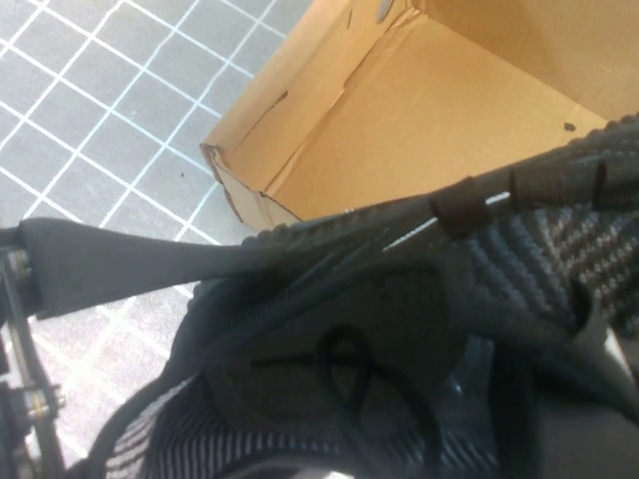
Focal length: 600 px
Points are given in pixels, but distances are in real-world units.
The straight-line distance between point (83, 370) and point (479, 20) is 0.342 meters.
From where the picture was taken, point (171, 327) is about 0.395 meters away.
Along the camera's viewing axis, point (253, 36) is 0.446 meters out.
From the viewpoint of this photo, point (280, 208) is 0.280 meters away.
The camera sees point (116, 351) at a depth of 0.392 meters.
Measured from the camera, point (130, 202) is 0.416 meters away.
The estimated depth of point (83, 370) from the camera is 0.390 meters.
